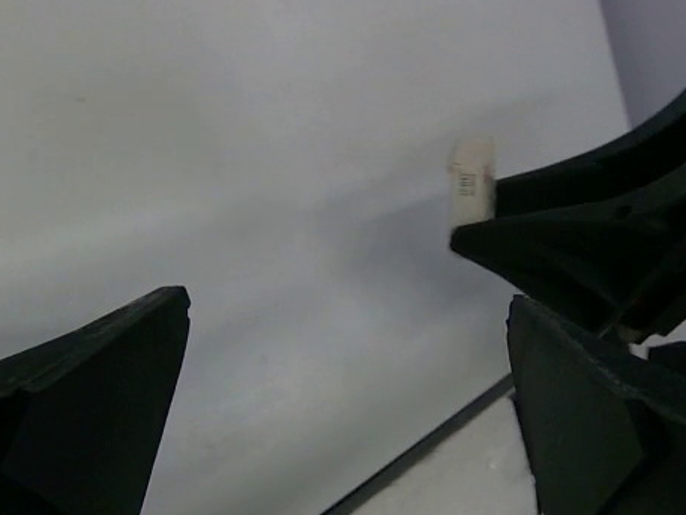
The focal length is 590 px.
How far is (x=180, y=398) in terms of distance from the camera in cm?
33.3

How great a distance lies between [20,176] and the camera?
29.2 centimetres

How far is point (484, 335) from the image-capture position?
1.635 ft

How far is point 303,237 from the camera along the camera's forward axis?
393 millimetres

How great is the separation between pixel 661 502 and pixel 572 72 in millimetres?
637

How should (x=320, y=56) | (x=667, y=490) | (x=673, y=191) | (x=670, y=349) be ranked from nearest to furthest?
1. (x=667, y=490)
2. (x=673, y=191)
3. (x=320, y=56)
4. (x=670, y=349)

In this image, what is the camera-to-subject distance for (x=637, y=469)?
0.08m

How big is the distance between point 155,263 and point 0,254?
0.07m

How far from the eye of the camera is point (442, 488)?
0.45 m

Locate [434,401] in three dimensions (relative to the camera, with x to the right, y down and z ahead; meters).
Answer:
(0.071, 0.111, 0.455)

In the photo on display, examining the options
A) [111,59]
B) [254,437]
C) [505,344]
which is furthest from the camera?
[505,344]

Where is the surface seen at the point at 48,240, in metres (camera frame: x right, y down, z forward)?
(-0.146, -0.008, 0.298)

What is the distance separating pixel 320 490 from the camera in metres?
0.39

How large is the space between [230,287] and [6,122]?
144 millimetres

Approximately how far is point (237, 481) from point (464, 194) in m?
0.21

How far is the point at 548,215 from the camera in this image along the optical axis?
9.99 inches

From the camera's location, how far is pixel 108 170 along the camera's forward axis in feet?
1.04

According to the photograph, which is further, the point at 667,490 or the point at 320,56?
the point at 320,56

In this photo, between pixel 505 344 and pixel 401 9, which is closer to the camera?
pixel 401 9

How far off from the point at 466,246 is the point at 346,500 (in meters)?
0.21

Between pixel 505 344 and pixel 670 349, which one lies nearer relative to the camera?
pixel 670 349

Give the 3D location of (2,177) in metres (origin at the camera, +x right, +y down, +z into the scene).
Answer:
(-0.164, -0.038, 0.287)

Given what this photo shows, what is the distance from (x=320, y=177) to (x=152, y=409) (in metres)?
0.29
